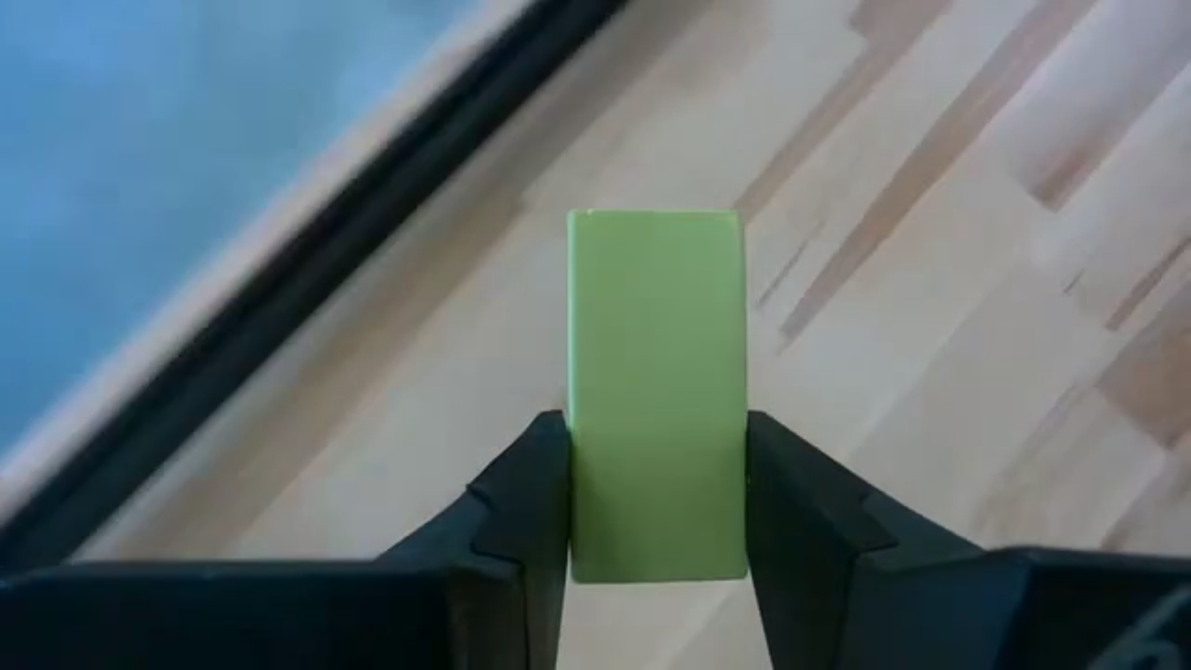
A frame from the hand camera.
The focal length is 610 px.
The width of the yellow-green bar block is 2.8 cm.
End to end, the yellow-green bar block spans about 5.9 cm.
